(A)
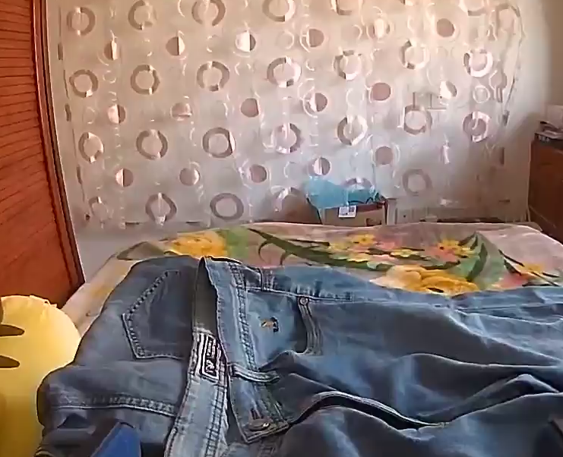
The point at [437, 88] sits 1.99 m from the camera.
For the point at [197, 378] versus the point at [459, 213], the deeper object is the point at [459, 213].
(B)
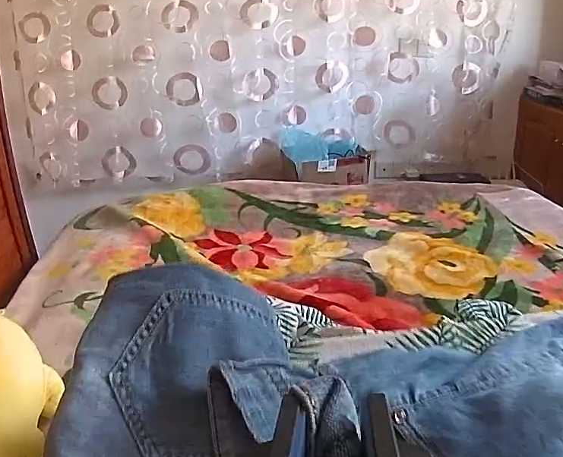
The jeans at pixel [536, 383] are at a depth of 0.27 m.
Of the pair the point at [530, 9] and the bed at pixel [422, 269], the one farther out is the point at [530, 9].
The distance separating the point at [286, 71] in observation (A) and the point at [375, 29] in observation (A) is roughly 0.44 m.
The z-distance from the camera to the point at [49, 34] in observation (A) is 1.90 m.
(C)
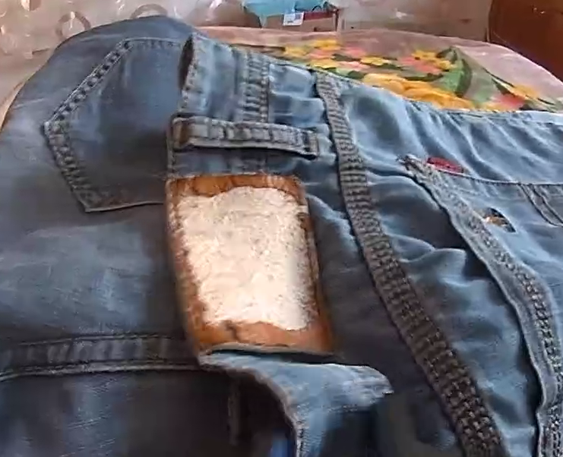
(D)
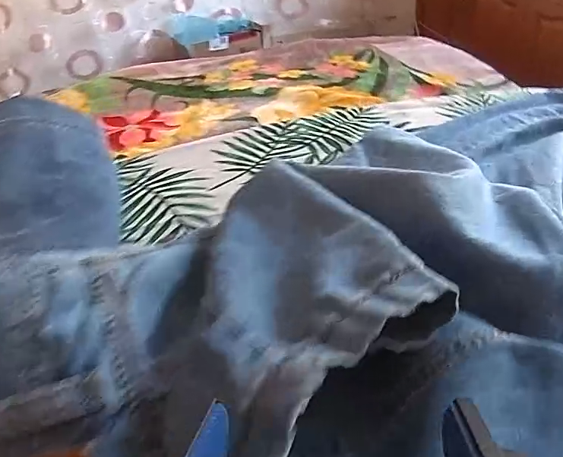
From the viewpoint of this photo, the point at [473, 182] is 0.22 m away.
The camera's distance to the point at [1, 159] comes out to 0.28 m.
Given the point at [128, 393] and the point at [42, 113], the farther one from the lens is the point at [42, 113].
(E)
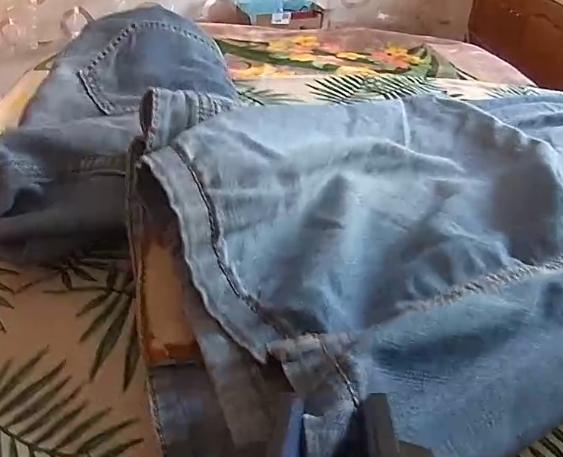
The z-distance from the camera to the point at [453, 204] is 0.24 m.
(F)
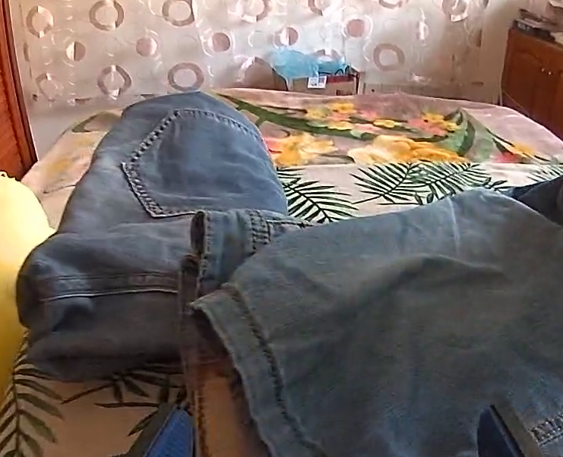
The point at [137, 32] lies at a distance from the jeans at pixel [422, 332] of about 1.91 m.
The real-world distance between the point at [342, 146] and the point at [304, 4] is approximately 1.05 m.
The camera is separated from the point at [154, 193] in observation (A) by 2.14 m.
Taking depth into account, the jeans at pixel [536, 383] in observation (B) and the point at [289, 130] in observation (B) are 1.74 m apart.
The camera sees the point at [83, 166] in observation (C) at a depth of 0.20 m.
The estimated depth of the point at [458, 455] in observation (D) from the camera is 0.09 m.
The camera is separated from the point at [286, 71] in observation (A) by 1.99 m.
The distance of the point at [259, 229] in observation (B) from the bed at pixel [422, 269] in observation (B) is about 0.40 m.
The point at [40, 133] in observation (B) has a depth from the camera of 1.79 m.
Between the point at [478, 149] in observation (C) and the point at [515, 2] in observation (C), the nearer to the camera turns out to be the point at [478, 149] in observation (C).
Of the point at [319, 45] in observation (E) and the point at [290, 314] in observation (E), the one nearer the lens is the point at [290, 314] in observation (E).
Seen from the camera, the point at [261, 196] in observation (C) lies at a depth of 0.17 m.
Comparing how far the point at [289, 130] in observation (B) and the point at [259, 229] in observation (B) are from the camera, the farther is the point at [289, 130] in observation (B).
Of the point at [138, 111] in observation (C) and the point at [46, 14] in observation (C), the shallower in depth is the point at [138, 111] in observation (C).
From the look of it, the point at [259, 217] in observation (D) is 0.20 m from the camera.
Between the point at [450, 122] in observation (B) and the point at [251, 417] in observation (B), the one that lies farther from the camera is the point at [450, 122] in observation (B).
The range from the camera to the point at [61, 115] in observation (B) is 1.77 m.
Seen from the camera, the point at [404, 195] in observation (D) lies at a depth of 0.20 m.
